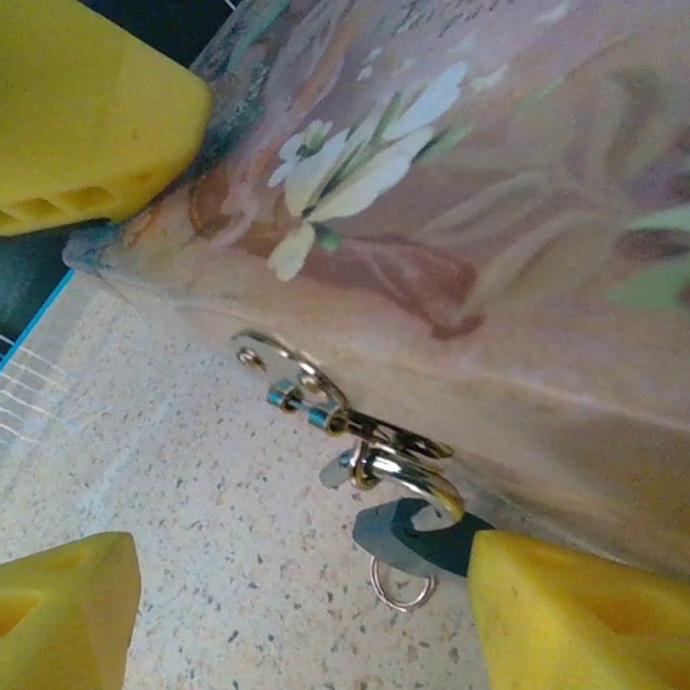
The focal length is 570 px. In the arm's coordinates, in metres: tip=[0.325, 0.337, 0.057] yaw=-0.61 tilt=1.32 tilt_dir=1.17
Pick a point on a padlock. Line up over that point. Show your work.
Padlock: at (404, 535)
Going straight down, the gripper lands at: (447, 633)
Gap right in the picture ≈ 0.009 m, after correcting for the viewing angle (in raw pixels, the point is left of the landing spot)
Gap up in the picture ≈ 0.010 m
Picture right, in the arm's axes = (cos(yaw), sin(yaw)) = (cos(-0.61), sin(-0.61)) = (0.820, -0.573)
Picture up, in the arm's axes = (-sin(yaw), cos(yaw)) = (0.573, 0.820)
Move = gap right · picture right + gap up · picture up = 0.009 · (0.820, -0.573) + 0.010 · (0.573, 0.820) = (0.013, 0.003) m
Goal = tip + move = (0.325, 0.337) + (0.013, 0.003) = (0.338, 0.340) m
Distance to move = √(0.013² + 0.003²) = 0.013 m
Lined up before moving (within 0.02 m)? 0.013 < 0.02, so yes
